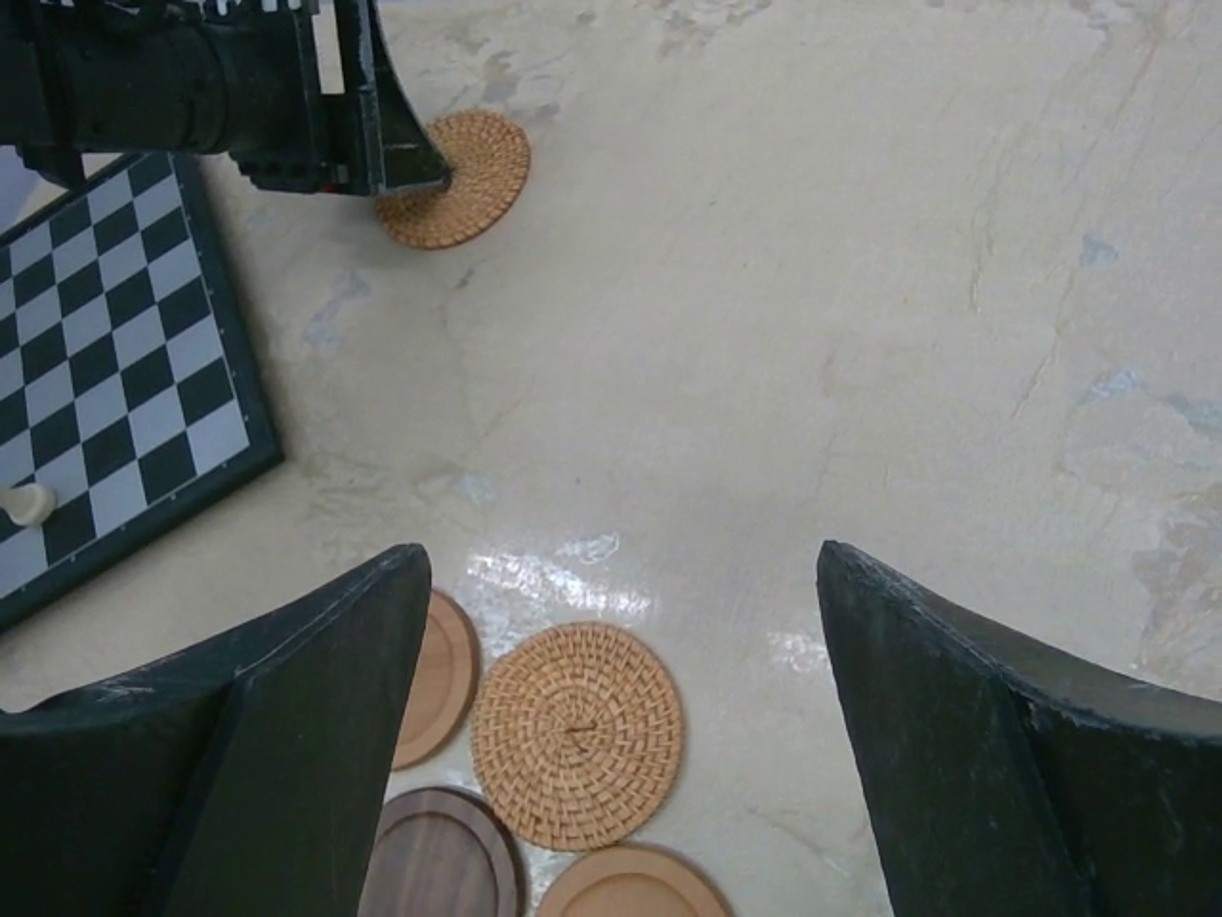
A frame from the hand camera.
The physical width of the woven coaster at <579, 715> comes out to 9.7 cm.
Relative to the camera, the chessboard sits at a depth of 45.8 cm.
